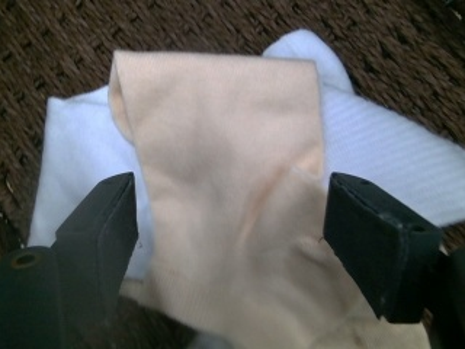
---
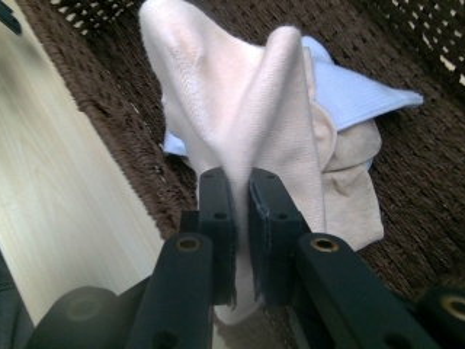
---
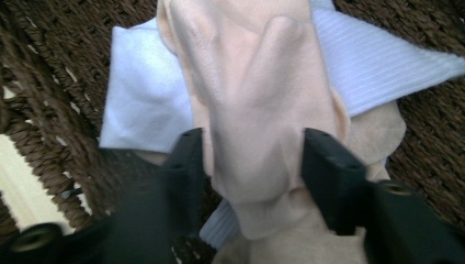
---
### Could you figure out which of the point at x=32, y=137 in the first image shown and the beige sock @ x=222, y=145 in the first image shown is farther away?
the point at x=32, y=137 in the first image shown

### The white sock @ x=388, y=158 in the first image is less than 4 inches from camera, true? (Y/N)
N

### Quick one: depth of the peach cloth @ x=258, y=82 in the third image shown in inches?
3.6 inches

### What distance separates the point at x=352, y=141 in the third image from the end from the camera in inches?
5.2 inches

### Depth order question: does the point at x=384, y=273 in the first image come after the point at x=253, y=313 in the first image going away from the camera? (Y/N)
N

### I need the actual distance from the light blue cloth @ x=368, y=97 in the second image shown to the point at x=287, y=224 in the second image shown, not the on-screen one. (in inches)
8.0 inches

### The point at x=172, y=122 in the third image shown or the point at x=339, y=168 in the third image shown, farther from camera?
the point at x=172, y=122 in the third image shown

